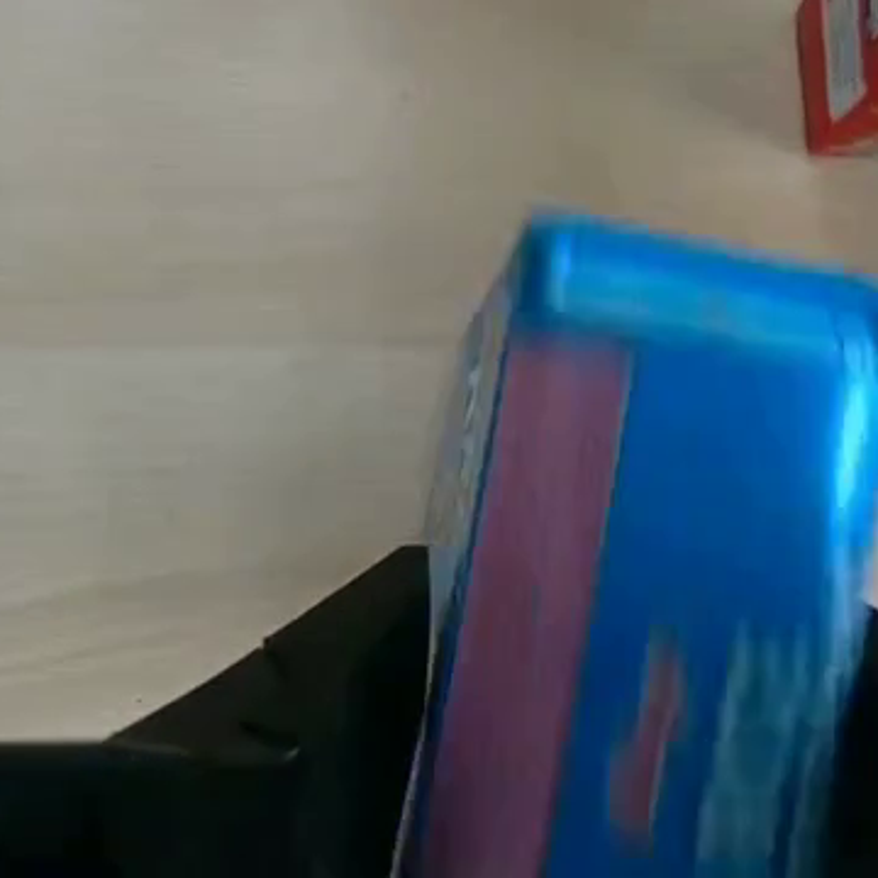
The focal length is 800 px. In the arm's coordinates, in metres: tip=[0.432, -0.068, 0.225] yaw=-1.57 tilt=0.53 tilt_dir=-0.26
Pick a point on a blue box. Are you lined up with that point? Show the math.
Blue box: pixel (664, 537)
Going straight down, the gripper lands at: (586, 575)
Error right in the picture ≈ -0.005 m (measured parallel to the ground, though from here the point appears right of the landing spot)
Error up in the picture ≈ 0.004 m
Picture right, in the arm's axes = (cos(yaw), sin(yaw)) = (cos(-1.57), sin(-1.57)) = (0.001, -1.000)
Picture up, in the arm's axes = (-sin(yaw), cos(yaw)) = (1.000, 0.001)
Move = error right × picture right + error up × picture up = -0.005 × (0.001, -1.000) + 0.004 × (1.000, 0.001) = (0.004, 0.005) m
New position = tip + move = (0.432, -0.068) + (0.004, 0.005) = (0.436, -0.063) m
Distance to move = √(0.004² + 0.005²) = 0.006 m
Lined up (within 0.02 m)? 0.006 < 0.02, so yes
